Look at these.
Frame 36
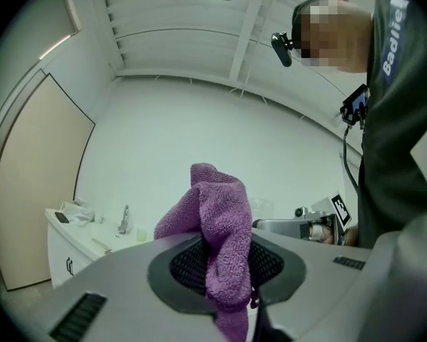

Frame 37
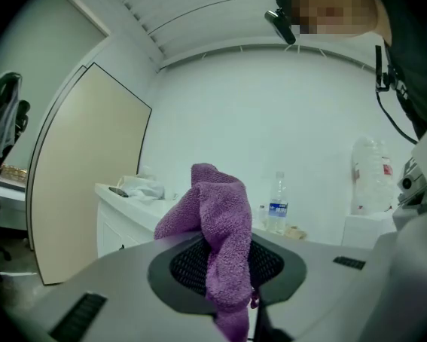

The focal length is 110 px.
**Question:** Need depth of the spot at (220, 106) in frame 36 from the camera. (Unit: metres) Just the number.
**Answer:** 1.3

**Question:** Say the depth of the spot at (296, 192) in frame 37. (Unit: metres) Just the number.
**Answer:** 0.6

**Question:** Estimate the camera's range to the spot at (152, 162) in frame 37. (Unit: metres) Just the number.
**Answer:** 1.1

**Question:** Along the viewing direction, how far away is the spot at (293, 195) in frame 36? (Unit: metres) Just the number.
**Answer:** 1.1

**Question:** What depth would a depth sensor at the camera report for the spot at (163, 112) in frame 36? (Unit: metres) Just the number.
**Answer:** 1.2

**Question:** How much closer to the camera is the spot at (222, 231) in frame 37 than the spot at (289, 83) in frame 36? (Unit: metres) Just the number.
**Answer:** 1.1

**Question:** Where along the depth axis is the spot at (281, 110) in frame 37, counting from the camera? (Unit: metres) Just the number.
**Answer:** 0.8

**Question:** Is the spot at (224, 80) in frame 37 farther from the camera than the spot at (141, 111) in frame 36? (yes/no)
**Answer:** no

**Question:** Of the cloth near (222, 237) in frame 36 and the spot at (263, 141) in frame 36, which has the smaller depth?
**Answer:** cloth near (222, 237) in frame 36

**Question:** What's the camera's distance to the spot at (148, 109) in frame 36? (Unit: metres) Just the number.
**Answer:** 1.2

